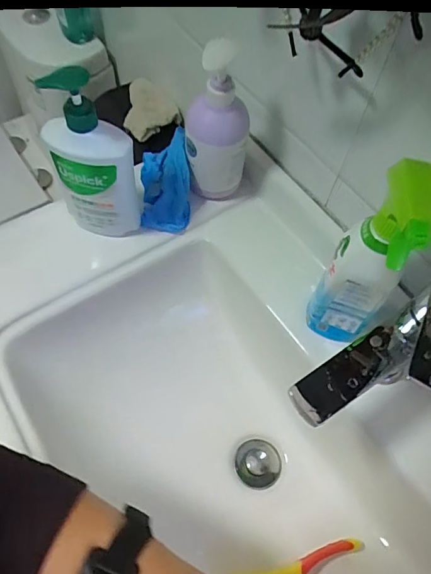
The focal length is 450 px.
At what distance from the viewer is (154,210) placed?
23.02 inches

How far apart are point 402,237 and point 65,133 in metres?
0.352

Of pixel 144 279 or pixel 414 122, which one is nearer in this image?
pixel 414 122

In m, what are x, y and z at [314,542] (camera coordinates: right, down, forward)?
(0.123, 0.316, 0.560)

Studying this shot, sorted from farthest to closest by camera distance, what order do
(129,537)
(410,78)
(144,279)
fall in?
(144,279) > (410,78) > (129,537)

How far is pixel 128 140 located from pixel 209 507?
45.9 cm

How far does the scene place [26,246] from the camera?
2.077ft

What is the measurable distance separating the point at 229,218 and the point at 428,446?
0.365 m

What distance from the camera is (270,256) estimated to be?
2.045 ft

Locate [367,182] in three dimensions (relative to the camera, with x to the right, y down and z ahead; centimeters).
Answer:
(18.2, -12.5, 54.1)

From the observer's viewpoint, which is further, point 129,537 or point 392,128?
point 392,128

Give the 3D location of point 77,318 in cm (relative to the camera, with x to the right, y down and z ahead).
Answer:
(-16.8, 3.9, 55.4)

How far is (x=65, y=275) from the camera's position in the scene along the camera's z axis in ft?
2.035

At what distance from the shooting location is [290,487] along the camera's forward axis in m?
0.584

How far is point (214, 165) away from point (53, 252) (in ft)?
0.811

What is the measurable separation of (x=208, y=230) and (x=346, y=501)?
38.9cm

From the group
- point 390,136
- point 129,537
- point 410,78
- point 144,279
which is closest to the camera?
point 129,537

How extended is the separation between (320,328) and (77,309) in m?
0.291

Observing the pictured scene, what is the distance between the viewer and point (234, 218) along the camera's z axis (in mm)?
623

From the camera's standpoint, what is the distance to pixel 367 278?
42.7 cm

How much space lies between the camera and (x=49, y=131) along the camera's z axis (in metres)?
0.491

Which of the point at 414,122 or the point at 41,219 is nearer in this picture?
the point at 414,122

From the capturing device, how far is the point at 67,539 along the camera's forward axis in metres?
0.288
